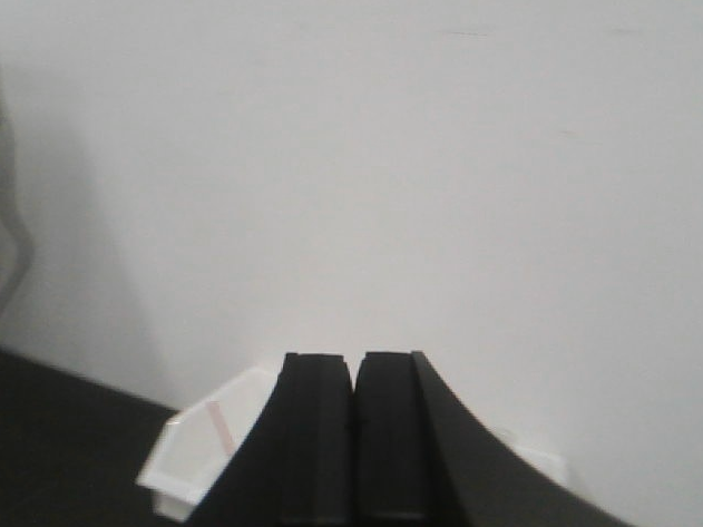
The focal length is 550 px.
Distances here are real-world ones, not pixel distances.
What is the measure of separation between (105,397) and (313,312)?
16.70 inches

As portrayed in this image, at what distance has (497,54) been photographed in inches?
26.31

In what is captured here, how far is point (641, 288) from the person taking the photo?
0.655 metres

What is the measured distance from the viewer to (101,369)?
3.334 ft

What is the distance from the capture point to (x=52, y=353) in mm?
1058

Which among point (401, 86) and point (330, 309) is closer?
point (401, 86)

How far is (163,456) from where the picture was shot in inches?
26.67

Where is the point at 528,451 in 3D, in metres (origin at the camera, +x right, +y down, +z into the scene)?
(0.232, 0.247, 0.732)

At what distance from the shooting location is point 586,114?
642 millimetres

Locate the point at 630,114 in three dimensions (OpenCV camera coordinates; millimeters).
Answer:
(317, -170, 625)

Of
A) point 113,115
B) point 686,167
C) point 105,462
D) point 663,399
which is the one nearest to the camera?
point 686,167

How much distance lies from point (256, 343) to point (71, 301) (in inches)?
15.45

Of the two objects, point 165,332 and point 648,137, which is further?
point 165,332

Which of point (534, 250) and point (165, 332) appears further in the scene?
point (165, 332)

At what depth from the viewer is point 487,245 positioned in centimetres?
71.5

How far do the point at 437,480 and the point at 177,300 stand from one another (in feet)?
2.953

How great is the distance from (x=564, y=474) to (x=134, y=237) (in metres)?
0.749

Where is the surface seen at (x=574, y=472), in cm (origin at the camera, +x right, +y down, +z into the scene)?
(28.7, 27.0, 72.2)

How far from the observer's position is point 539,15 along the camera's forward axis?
0.642 metres

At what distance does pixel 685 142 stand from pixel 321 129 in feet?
1.480

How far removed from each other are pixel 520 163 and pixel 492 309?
0.192 meters

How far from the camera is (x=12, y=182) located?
1007 millimetres

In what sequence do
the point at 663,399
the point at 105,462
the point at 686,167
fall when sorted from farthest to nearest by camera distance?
the point at 105,462 → the point at 663,399 → the point at 686,167
